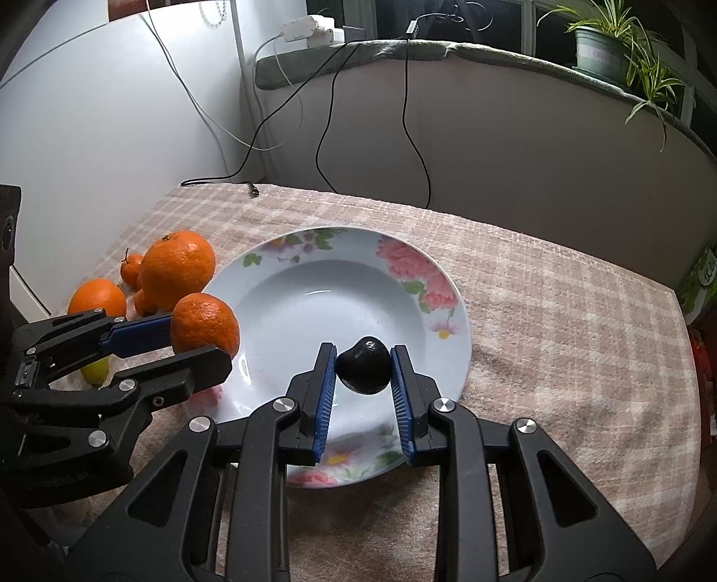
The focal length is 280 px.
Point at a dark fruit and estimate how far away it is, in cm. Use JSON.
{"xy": [363, 366], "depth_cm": 10.9}
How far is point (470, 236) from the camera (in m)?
0.249
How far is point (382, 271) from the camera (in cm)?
19.5
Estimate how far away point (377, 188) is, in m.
0.586
